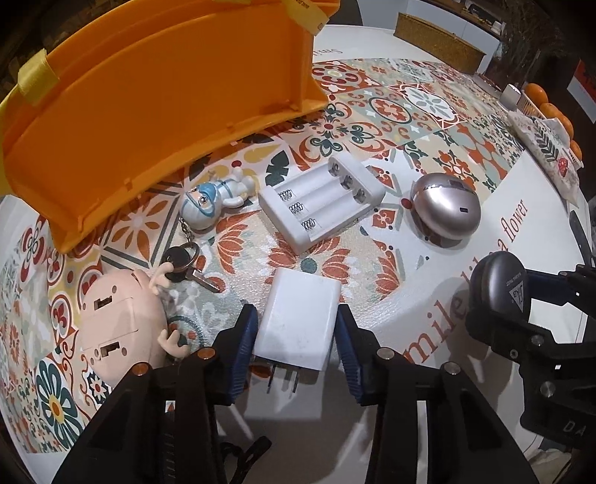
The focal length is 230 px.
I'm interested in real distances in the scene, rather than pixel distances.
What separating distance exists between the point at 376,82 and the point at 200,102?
0.805ft

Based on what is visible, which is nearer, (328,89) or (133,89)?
(133,89)

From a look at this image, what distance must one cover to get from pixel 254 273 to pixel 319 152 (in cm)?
11.1

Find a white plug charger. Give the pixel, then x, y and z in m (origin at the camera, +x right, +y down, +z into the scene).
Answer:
[298,316], at (0.000, 0.035, 0.105)

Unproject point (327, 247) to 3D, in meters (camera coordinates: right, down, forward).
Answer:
(0.019, 0.003, 0.144)

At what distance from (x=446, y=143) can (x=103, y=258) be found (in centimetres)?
35.2

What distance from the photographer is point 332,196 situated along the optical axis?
0.500 ft

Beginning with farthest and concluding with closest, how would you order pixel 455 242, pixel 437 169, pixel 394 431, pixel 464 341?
pixel 437 169
pixel 455 242
pixel 464 341
pixel 394 431

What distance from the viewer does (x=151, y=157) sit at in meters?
0.144

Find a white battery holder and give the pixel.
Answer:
(320, 196)

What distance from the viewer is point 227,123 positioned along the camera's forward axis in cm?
16.4

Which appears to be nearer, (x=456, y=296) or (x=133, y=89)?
(x=133, y=89)

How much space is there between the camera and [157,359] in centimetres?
8.8

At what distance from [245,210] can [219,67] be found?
104 millimetres

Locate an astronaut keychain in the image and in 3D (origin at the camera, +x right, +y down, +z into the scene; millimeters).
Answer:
[211, 200], at (-51, -25, 130)

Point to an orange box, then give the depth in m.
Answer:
(148, 92), 0.097 m

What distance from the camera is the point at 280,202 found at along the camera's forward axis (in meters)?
0.138

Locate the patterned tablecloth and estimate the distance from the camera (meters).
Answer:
[373, 110], 0.212 meters

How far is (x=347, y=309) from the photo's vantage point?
0.366 ft

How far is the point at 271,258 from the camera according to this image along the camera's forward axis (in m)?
0.140

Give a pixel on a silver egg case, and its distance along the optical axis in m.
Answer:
(443, 207), 0.132 m

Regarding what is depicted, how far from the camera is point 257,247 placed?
14.3cm

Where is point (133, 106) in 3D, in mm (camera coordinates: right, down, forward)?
(-102, -87, 98)
